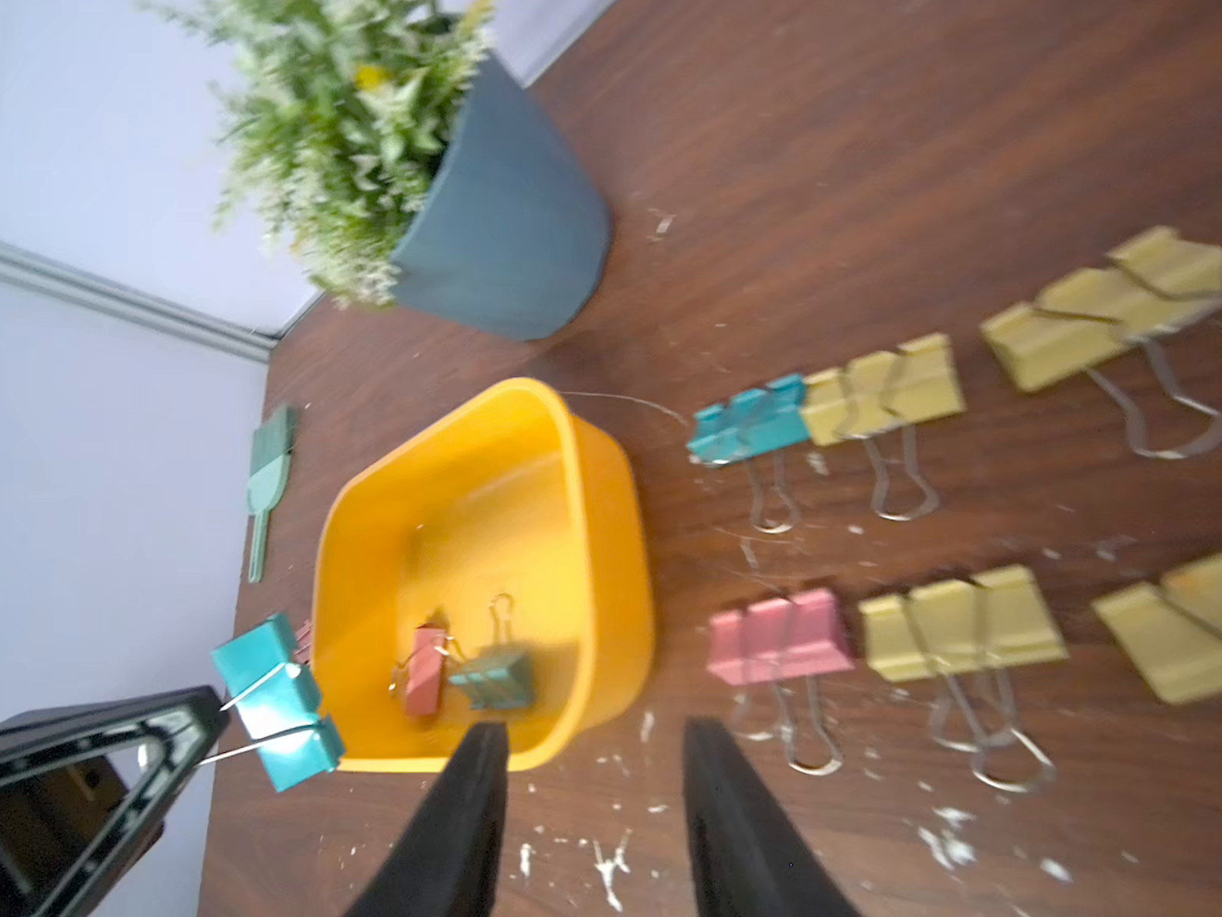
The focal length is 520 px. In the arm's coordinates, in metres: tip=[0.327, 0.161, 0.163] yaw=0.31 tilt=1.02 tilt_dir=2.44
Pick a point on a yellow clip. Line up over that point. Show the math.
Yellow clip: at (983, 622)
Where the gripper would land: (829, 706)
Offset right in the picture ≈ 0.054 m
Offset up in the picture ≈ 0.027 m
Picture right, in the arm's axes = (cos(yaw), sin(yaw)) = (cos(0.31), sin(0.31)) = (0.952, 0.305)
Picture up, in the arm's axes = (-sin(yaw), cos(yaw)) = (-0.305, 0.952)
Move = offset right · picture right + offset up · picture up = 0.054 · (0.952, 0.305) + 0.027 · (-0.305, 0.952) = (0.043, 0.042) m
Target = tip + move = (0.327, 0.161) + (0.043, 0.042) = (0.370, 0.203) m
Distance to move = √(0.043² + 0.042²) = 0.060 m
Lined up before moving (within 0.02 m)? 0.060 ≥ 0.02, so no
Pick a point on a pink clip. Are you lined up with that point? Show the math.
Pink clip: at (782, 638)
Where the gripper would land: (829, 706)
Offset right in the picture ≈ -0.009 m
Offset up in the picture ≈ 0.023 m
Picture right, in the arm's axes = (cos(yaw), sin(yaw)) = (cos(0.31), sin(0.31)) = (0.952, 0.305)
Picture up, in the arm's axes = (-sin(yaw), cos(yaw)) = (-0.305, 0.952)
Move = offset right · picture right + offset up · picture up = -0.009 · (0.952, 0.305) + 0.023 · (-0.305, 0.952) = (-0.016, 0.019) m
Target = tip + move = (0.327, 0.161) + (-0.016, 0.019) = (0.311, 0.180) m
Distance to move = √((-0.016)² + 0.019²) = 0.025 m
Lined up (within 0.02 m)? 0.025 ≥ 0.02, so no
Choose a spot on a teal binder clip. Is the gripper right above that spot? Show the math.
Teal binder clip: at (267, 676)
Where the gripper would land: (829, 706)
Offset right in the picture ≈ -0.133 m
Offset up in the picture ≈ 0.009 m
Picture right, in the arm's axes = (cos(yaw), sin(yaw)) = (cos(0.31), sin(0.31)) = (0.952, 0.305)
Picture up, in the arm's axes = (-sin(yaw), cos(yaw)) = (-0.305, 0.952)
Move = offset right · picture right + offset up · picture up = -0.133 · (0.952, 0.305) + 0.009 · (-0.305, 0.952) = (-0.129, -0.032) m
Target = tip + move = (0.327, 0.161) + (-0.129, -0.032) = (0.198, 0.129) m
Distance to move = √((-0.129)² + (-0.032)²) = 0.133 m
Lined up (within 0.02 m)? 0.133 ≥ 0.02, so no
